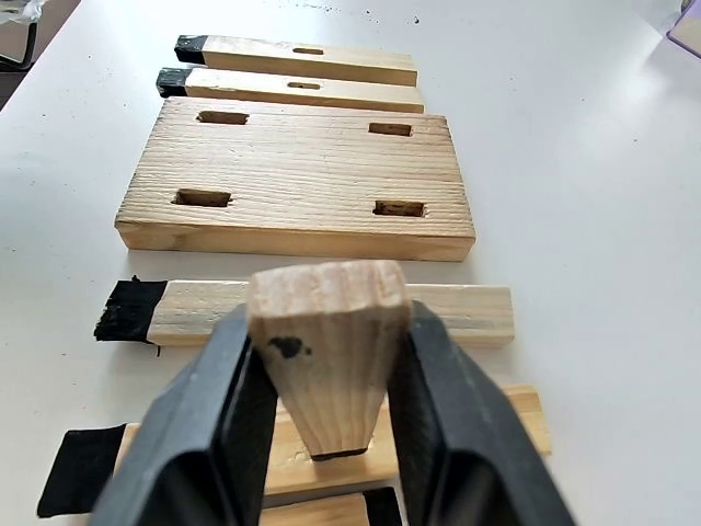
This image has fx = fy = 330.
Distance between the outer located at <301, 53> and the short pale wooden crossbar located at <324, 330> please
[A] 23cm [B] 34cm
[B] 34cm
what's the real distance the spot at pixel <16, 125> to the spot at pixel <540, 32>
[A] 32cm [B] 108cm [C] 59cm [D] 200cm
[C] 59cm
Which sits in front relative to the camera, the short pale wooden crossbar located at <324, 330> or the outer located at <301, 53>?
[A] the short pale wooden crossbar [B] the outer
[A] the short pale wooden crossbar
